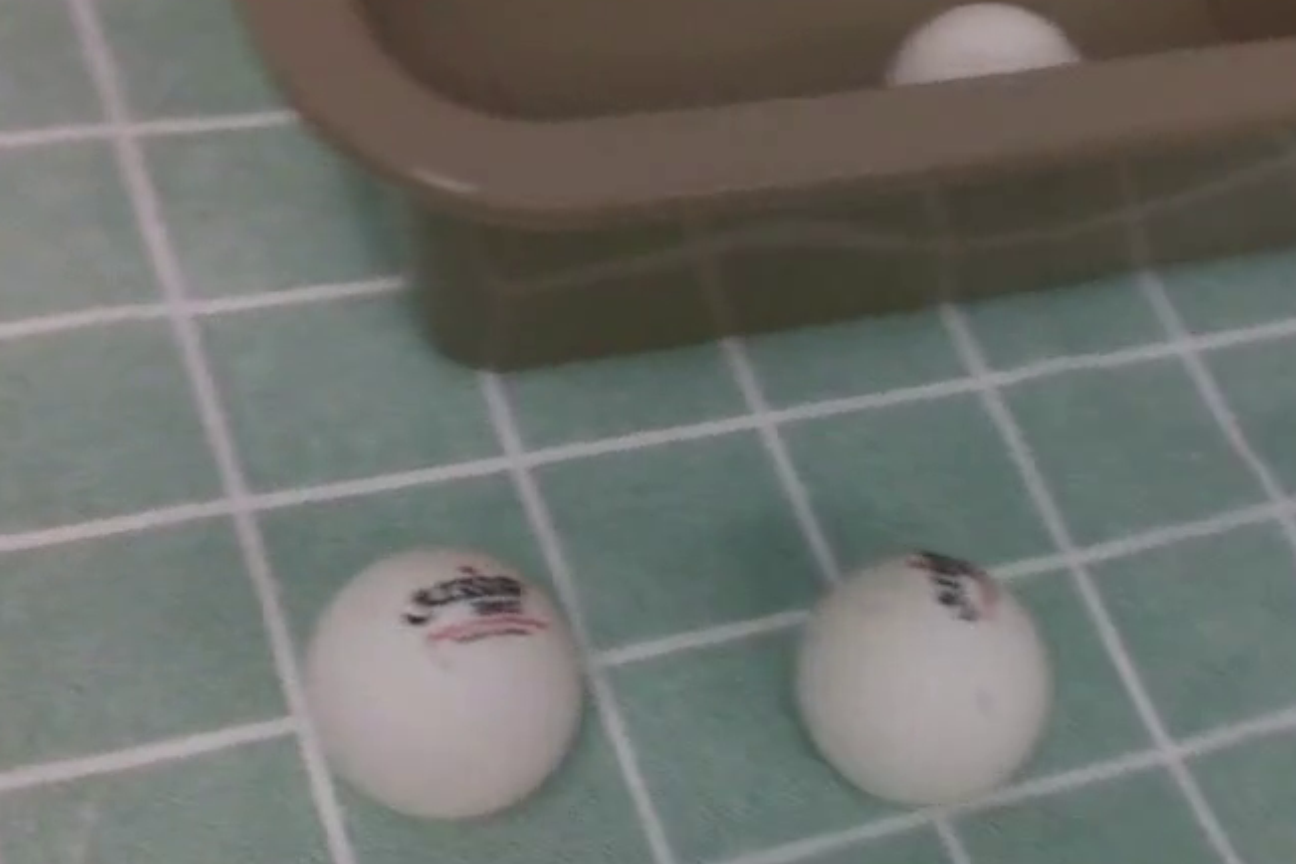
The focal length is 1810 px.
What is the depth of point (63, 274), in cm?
30.2
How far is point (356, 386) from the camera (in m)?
0.306
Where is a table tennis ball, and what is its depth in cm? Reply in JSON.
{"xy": [441, 662], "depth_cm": 24.3}
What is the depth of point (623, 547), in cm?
30.4
